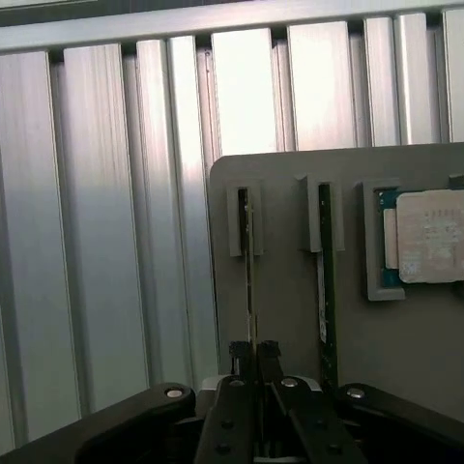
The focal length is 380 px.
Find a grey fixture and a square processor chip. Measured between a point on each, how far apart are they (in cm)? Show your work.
Grey fixture: pixel (287, 290), depth ≈ 19.1 cm
Square processor chip: pixel (442, 238), depth ≈ 17.5 cm
Offset across the image ≈ 7.4 cm
Depth offset = 19.1 - 17.5 = 1.6 cm
Total distance = √(offset across the image² + depth offset²) = √(7.4² + 1.6²) = 7.6 cm
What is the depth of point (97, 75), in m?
0.203
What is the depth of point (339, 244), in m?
0.169
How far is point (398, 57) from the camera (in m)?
0.196
